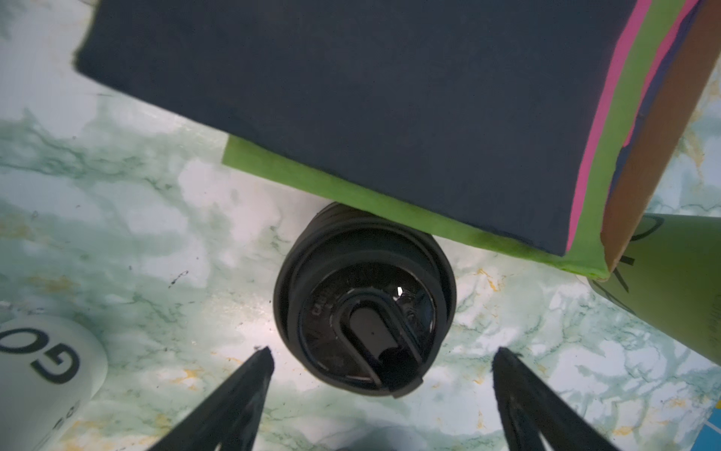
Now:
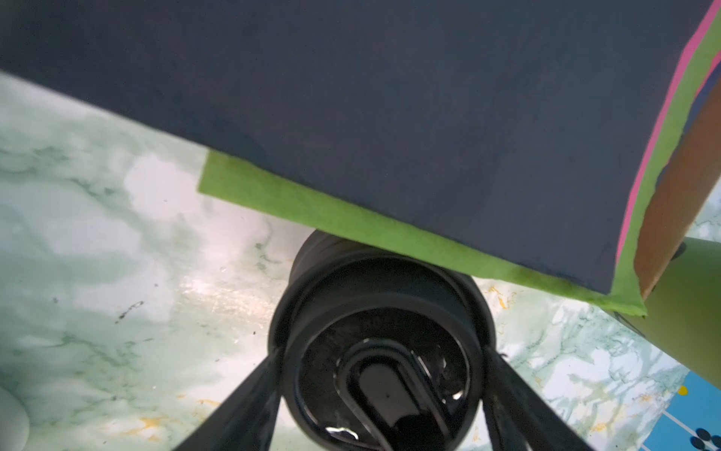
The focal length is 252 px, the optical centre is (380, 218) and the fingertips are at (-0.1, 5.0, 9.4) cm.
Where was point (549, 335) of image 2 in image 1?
[548, 321]
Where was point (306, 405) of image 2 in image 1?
[308, 347]
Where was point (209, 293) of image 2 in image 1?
[235, 266]
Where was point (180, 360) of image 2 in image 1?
[213, 322]
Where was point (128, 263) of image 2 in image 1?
[179, 240]
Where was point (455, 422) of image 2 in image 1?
[425, 351]
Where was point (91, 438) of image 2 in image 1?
[148, 382]
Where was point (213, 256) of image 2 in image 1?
[238, 236]
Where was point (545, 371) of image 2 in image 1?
[549, 360]
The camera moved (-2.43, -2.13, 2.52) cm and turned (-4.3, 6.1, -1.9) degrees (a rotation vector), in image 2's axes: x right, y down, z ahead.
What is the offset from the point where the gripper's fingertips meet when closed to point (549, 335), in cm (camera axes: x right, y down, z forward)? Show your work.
In image 1: (548, 321)
Lens distortion: small
With the camera's turn undone = (548, 321) rotated by (4.3, -6.1, 1.9) degrees = (505, 299)
Disparity in x = 505 − 549 = -44 px
Pixels from centre = 505 − 380 = 125 px
Depth = (focal length × move right − pixels from centre × move ahead) ÷ disparity = (252 × (-2.43) − 125 × 2.52) ÷ (-44) = (-612.36 − 315) ÷ (-44) = -927.36 ÷ (-44) = 21.1 cm
Right of the camera ≈ 14.1 cm
Down from the camera ≈ 9.2 cm
Offset = (right, down, depth) − fingertips = (14.1, 9.2, 21.1) − (-0.1, 5.0, 9.4) = (14.2, 4.2, 11.7) cm
If I closed now, would that point be between the fingertips? no
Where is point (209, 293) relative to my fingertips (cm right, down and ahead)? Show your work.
In image 1: (235, 266)
Lens distortion: small
With the camera's turn undone = (235, 266) rotated by (4.3, -6.1, 1.9) degrees = (197, 244)
Disparity in y = 244 − 293 = -49 px
Pixels from centre = 244 − 218 = 26 px
Depth = (focal length × move down − pixels from centre × move ahead) ÷ disparity = (252 × (-2.13) − 26 × 2.52) ÷ (-49) = (-536.76 − 65.52) ÷ (-49) = -602.28 ÷ (-49) = 12.3 cm
Right of the camera ≈ -8.4 cm
Down from the camera ≈ 3.4 cm
Offset = (right, down, depth) − fingertips = (-8.4, 3.4, 12.3) − (-0.1, 5.0, 9.4) = (-8.3, -1.6, 2.9) cm
If I closed now, would that point be between the fingertips? no
